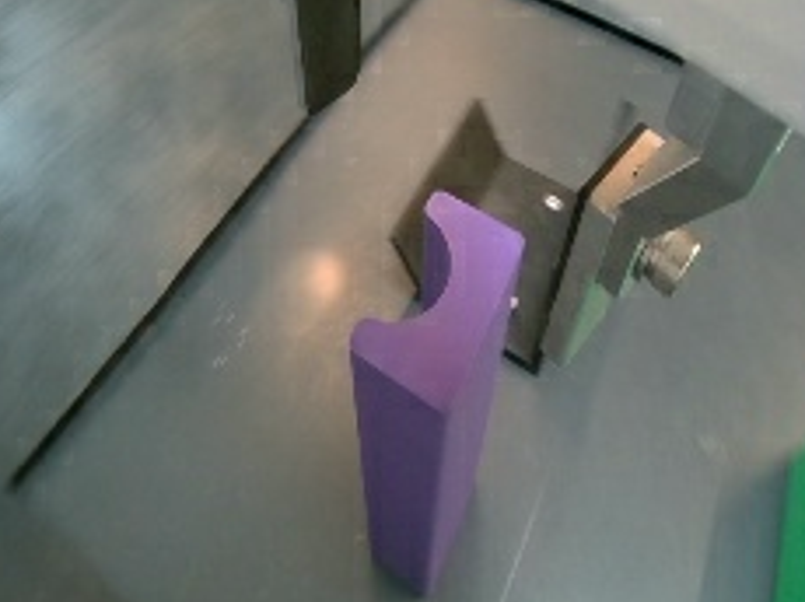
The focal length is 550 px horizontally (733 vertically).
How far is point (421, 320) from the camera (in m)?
0.172
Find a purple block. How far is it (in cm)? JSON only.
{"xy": [425, 386], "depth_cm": 16.1}
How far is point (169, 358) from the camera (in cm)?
34.1
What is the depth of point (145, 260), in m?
0.348
